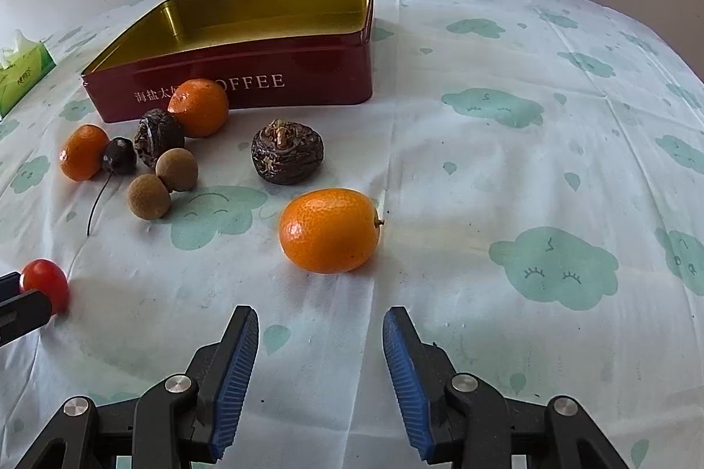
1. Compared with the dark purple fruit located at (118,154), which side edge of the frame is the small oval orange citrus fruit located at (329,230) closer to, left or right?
Right
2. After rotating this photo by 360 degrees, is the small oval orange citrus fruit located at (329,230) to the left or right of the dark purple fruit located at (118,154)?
Right
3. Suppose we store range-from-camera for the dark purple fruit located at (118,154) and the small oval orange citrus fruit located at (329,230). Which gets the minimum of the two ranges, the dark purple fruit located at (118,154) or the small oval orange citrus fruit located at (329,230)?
The small oval orange citrus fruit
